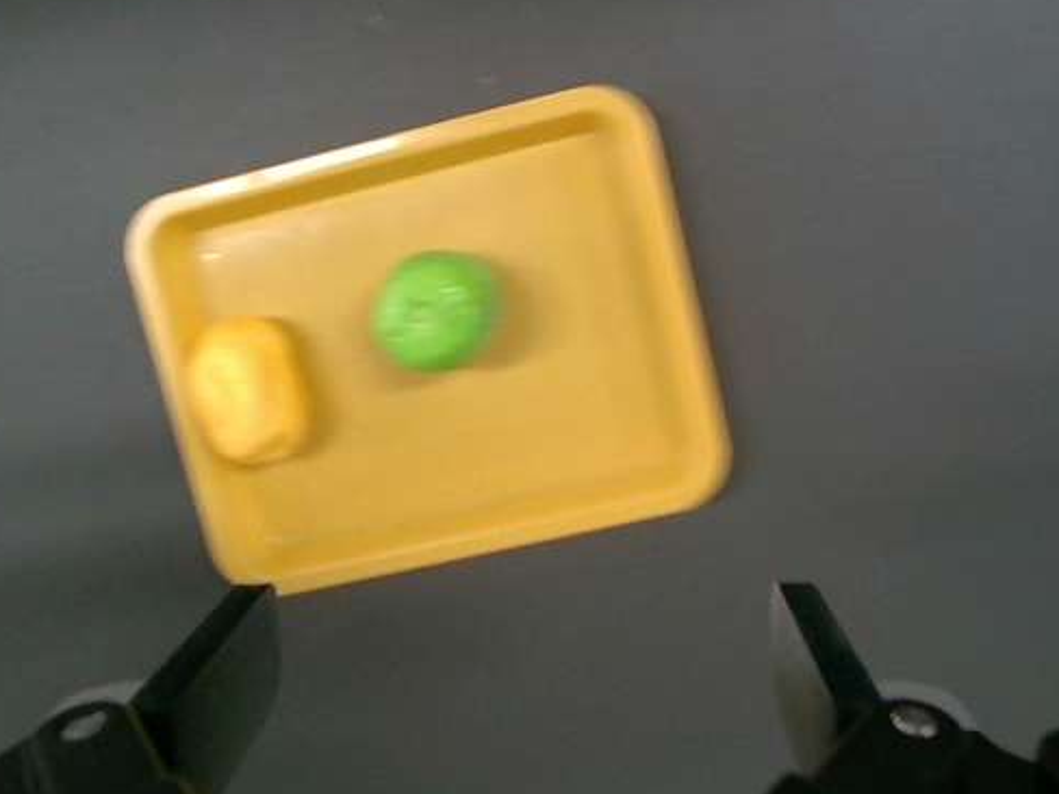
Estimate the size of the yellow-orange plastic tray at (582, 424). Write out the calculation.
Physical size: about 33.0 cm
Opposite edges: (170, 410), (691, 284)
Size in the image = sqrt((691 - 170)^2 + (410 - 284)^2) = 536 px
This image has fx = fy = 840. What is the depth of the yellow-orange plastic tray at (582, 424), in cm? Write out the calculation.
Depth = focal length * physical size / size in the image = 840 * 33.0 / 536 = 51.7 cm
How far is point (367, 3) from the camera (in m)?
0.518
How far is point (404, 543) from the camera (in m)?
0.536
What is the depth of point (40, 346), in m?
0.549
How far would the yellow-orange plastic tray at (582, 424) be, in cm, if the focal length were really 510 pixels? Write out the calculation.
Depth = focal length * physical size / size in the image = 510 * 33.0 / 536 = 31.4 cm
